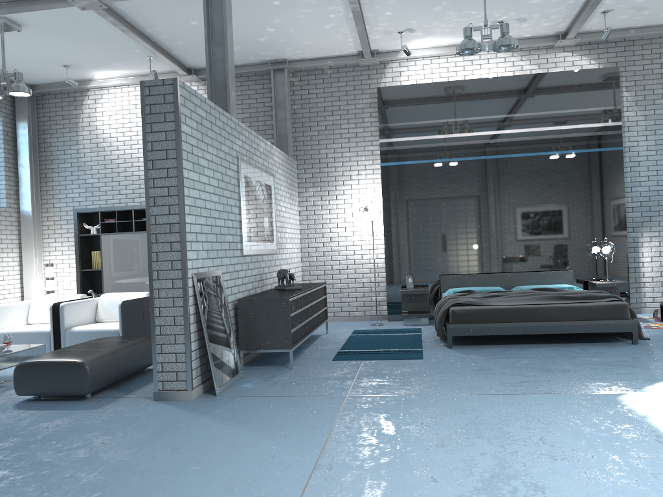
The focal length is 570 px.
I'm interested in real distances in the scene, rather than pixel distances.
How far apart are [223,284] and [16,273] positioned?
5.75m

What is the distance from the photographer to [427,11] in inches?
279

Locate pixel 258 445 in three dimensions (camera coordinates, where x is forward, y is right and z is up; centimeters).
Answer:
(332, -43, -114)

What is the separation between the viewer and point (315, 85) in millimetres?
8843

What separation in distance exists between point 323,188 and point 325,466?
6221 mm

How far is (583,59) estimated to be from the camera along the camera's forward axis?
827cm

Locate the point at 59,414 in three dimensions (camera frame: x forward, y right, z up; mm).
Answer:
(4204, -1993, -1216)

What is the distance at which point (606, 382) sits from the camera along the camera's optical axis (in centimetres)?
439

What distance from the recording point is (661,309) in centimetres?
727

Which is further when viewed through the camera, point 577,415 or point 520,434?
point 577,415

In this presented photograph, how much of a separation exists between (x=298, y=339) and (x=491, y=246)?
3771 millimetres

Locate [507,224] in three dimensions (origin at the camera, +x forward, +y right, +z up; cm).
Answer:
(829, 255, 35)

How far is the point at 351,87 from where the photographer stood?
8.76 meters

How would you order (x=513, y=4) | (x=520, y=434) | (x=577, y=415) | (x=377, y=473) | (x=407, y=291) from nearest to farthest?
(x=377, y=473) → (x=520, y=434) → (x=577, y=415) → (x=513, y=4) → (x=407, y=291)

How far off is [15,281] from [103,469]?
23.9 feet

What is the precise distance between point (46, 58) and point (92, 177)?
6.53 ft

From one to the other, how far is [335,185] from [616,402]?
5.66 meters

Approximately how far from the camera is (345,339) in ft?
23.2

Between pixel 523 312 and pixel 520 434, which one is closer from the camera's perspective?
pixel 520 434

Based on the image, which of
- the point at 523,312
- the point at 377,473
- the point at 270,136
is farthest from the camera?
the point at 270,136

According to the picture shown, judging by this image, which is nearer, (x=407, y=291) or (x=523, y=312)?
(x=523, y=312)

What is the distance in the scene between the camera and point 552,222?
8202mm

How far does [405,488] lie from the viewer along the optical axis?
8.66ft
